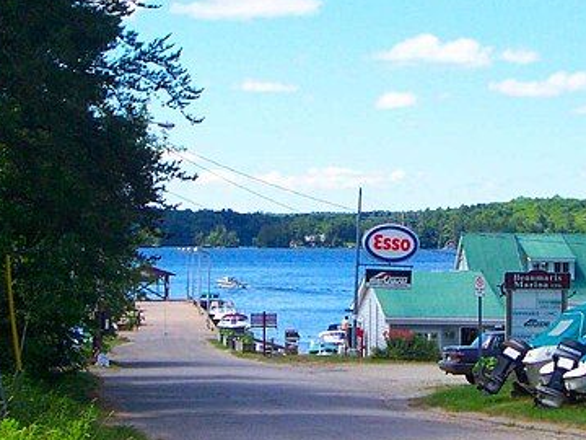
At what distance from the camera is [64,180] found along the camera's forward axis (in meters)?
23.3

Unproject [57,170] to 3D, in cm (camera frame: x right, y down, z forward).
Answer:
(-410, -87, 2323)

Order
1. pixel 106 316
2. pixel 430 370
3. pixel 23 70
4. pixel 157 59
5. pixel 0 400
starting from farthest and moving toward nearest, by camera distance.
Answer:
1. pixel 430 370
2. pixel 106 316
3. pixel 157 59
4. pixel 23 70
5. pixel 0 400

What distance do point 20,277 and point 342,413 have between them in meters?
6.81

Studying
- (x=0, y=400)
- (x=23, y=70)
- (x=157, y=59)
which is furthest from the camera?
(x=157, y=59)

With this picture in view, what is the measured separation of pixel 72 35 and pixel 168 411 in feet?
25.3

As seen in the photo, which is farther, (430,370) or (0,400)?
(430,370)

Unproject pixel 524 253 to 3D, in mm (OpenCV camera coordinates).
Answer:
(11324, 1635, 63797)

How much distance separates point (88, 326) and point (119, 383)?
1094cm

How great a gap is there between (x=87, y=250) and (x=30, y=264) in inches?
60.4

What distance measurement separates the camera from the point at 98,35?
25.0 m

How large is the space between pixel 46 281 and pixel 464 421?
780 cm

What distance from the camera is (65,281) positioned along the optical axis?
77.6ft

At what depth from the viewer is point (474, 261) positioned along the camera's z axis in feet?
230

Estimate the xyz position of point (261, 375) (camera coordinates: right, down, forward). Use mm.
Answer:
(-1050, 5195, 44305)

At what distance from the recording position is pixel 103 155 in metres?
26.2

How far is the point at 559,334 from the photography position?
81.8 ft

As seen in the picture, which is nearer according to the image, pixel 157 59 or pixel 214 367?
pixel 157 59

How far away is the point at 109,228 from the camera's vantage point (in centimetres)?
2569

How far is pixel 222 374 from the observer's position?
4561 centimetres

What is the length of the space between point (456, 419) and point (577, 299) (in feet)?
136

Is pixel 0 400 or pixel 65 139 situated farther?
pixel 65 139

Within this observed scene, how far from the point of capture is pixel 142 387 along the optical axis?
36567 millimetres
